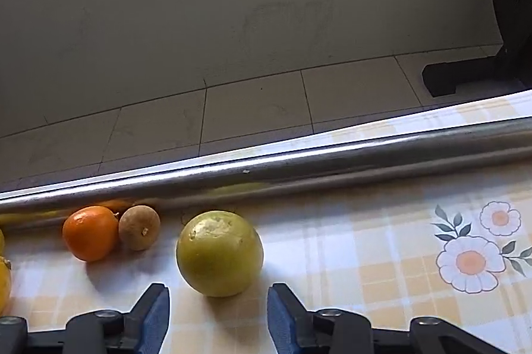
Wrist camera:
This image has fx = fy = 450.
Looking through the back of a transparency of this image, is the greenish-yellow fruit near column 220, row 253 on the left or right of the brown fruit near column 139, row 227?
left
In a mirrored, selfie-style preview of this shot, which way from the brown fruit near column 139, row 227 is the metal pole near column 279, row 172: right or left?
left
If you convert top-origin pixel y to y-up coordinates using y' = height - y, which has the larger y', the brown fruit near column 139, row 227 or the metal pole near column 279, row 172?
the metal pole
